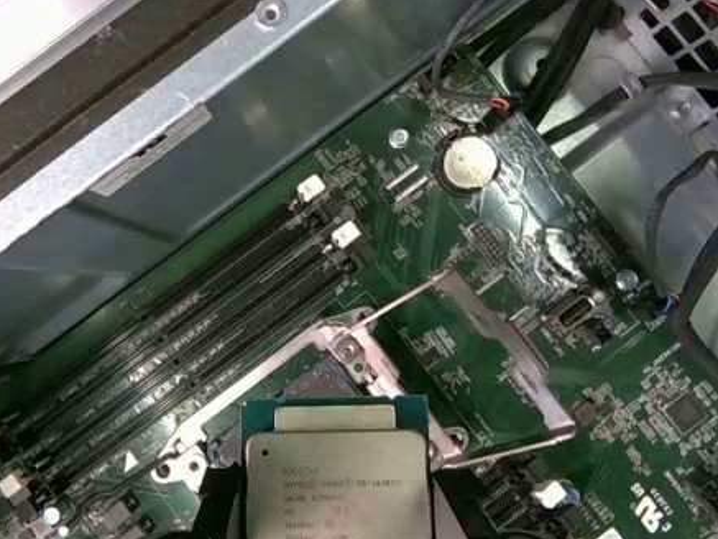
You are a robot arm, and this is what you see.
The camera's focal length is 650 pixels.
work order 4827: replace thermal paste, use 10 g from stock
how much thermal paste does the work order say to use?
10 g
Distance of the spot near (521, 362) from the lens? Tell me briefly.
Estimated at 24.9cm.
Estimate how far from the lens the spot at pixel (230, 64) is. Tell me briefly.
Around 9.7cm.
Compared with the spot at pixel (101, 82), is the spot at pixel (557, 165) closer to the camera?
No
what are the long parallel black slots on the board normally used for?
holding memory sticks
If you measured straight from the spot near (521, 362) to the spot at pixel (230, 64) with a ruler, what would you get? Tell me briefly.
About 18.4cm, straight-line.
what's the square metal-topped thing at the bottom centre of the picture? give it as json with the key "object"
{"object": "cpu"}
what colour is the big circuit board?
green
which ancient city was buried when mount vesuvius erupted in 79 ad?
pompeii was buried by the eruption, along with nearby herculaneum.
